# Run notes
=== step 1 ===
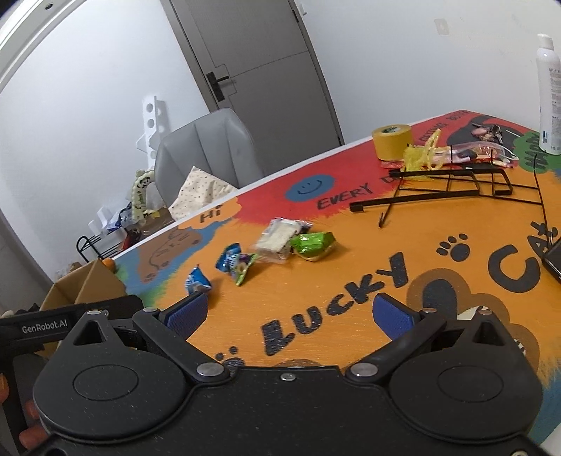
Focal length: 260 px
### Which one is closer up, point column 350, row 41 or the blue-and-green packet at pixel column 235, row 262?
the blue-and-green packet at pixel column 235, row 262

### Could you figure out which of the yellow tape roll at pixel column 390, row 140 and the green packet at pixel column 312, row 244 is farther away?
the yellow tape roll

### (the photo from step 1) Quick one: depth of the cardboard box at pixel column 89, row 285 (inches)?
11.9 inches

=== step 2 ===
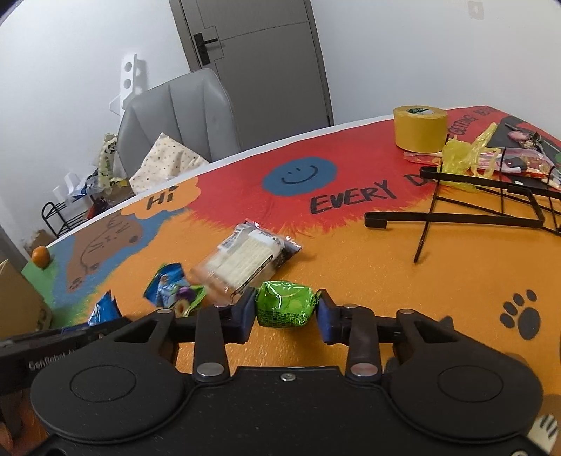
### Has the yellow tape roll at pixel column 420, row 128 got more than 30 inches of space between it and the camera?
no

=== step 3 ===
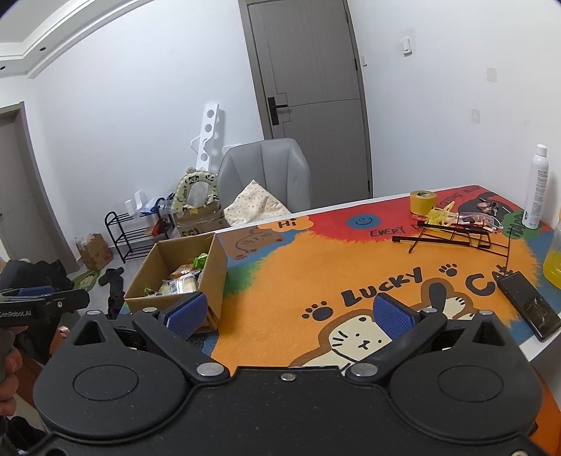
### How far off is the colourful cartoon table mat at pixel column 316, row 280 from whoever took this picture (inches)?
20.7 inches

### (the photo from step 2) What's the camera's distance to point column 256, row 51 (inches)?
56.5 inches

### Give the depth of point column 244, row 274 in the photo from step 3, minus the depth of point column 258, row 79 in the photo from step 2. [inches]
-38.3 inches

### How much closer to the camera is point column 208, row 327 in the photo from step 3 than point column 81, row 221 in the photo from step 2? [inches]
51.5 inches

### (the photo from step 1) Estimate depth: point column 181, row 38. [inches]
54.5 inches

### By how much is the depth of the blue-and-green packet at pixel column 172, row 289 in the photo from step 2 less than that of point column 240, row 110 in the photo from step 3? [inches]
68.8 inches

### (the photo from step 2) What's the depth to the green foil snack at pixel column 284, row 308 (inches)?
5.0 inches

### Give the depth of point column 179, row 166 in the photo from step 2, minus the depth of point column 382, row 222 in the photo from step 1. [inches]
20.2 inches

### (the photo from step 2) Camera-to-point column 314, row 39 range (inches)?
56.8 inches

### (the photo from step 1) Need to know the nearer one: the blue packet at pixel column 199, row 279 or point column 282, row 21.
the blue packet at pixel column 199, row 279

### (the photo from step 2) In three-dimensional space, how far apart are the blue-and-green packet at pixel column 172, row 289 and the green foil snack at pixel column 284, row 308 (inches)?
4.3 inches

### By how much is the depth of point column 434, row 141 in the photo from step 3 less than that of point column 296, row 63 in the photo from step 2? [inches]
16.2 inches

